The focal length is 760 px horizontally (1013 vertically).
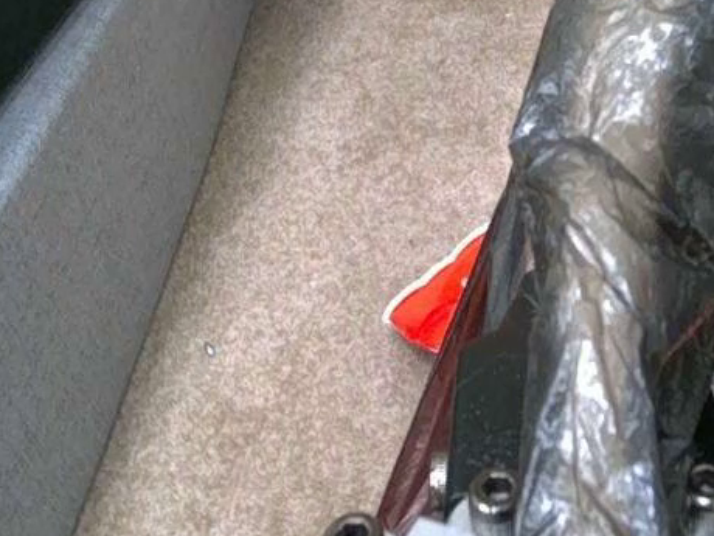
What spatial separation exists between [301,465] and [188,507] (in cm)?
8.4

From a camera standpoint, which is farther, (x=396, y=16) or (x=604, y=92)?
(x=396, y=16)

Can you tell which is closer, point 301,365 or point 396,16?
point 301,365

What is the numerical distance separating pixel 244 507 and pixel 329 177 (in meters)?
0.254

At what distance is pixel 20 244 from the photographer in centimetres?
53.3

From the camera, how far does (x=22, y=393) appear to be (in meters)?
0.546

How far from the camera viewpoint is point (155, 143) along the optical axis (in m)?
0.677

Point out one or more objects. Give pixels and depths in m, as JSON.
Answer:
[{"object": "dark crinkled liner bag", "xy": [677, 126], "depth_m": 0.115}]

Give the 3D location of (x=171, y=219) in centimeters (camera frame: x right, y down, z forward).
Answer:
(-15.8, -3.2, 70.9)

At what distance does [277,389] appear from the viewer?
61.9 cm

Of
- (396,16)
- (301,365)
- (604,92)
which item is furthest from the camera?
(396,16)

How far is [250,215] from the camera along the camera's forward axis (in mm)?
729

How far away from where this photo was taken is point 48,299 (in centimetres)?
56.0

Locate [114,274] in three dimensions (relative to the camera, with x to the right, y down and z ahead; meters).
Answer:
(-0.180, 0.003, 0.622)

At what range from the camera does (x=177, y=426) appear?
62.4 centimetres

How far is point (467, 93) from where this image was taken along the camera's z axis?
74.3cm

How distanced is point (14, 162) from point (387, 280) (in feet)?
0.900

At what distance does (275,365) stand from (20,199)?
201mm
